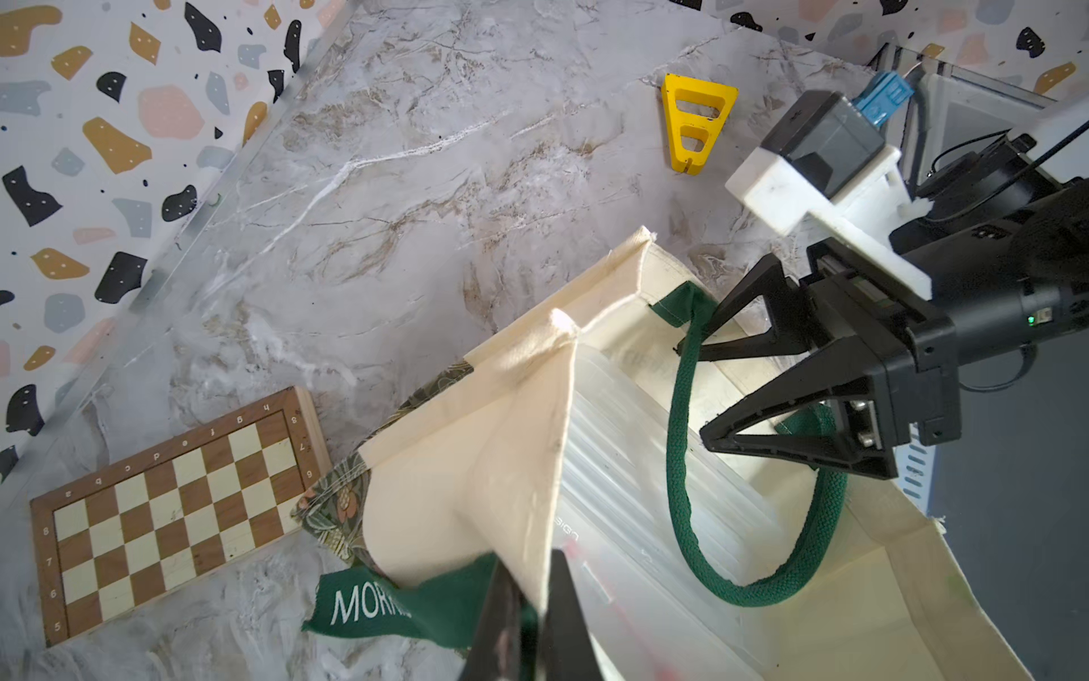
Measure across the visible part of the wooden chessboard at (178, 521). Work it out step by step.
True size: about 12.0 cm
Opposite edges: (147, 449), (202, 575)
Size in pixels = sqrt((202 - 147)^2 + (575 - 449)^2) = 137 px
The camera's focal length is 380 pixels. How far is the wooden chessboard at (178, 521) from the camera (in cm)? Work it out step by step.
Depth = focal length * true size / size in pixels = 380 * 12.0 / 137 = 33.3 cm
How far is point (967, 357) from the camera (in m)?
0.172
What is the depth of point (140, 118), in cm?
38.9
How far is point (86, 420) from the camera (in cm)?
38.3
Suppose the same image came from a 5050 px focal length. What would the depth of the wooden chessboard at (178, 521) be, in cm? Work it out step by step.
Depth = focal length * true size / size in pixels = 5050 * 12.0 / 137 = 442.3 cm
